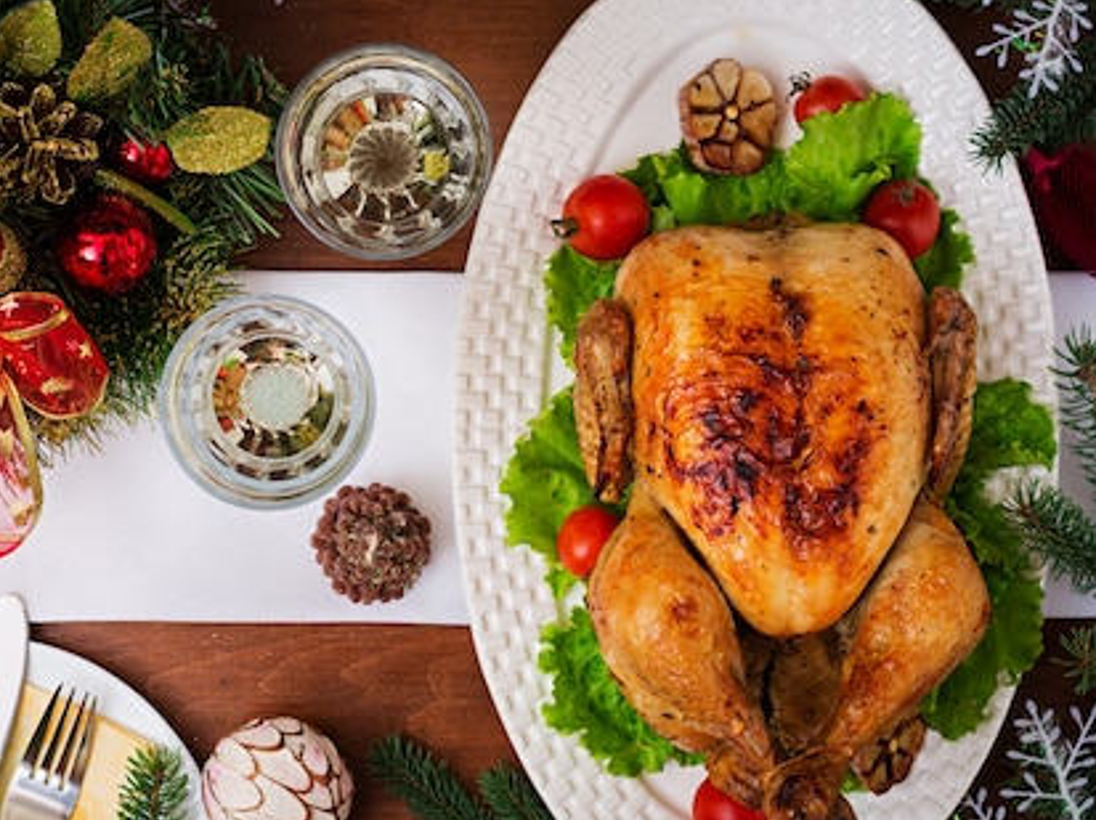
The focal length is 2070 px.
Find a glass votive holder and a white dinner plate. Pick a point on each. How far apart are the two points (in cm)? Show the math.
Glass votive holder: at (383, 152), depth ≈ 82.9 cm
White dinner plate: at (518, 367), depth ≈ 82.8 cm
Offset across the image ≈ 10.2 cm
Depth offset = 82.9 - 82.8 = 0.1 cm
Straight-line distance = sqrt(offset across the image^2 + depth offset^2) = sqrt(10.2^2 + 0.1^2) = 10.2 cm
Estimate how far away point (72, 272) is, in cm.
75.5
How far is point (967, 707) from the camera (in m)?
0.806
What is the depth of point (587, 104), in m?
0.818
